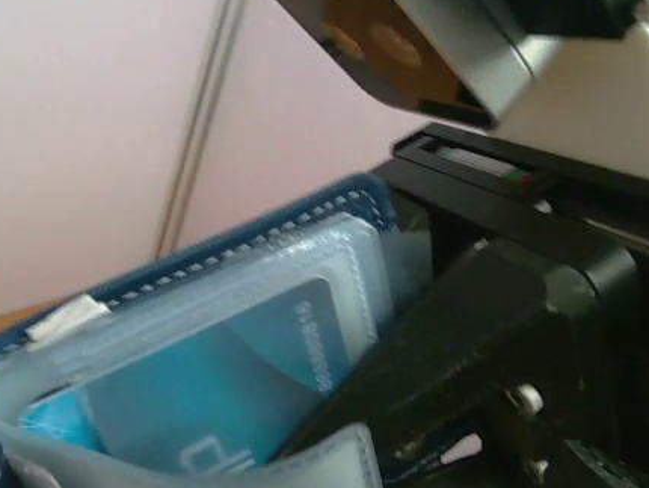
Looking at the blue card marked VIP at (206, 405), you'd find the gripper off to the right in this shot.
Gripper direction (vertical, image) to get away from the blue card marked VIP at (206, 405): down.
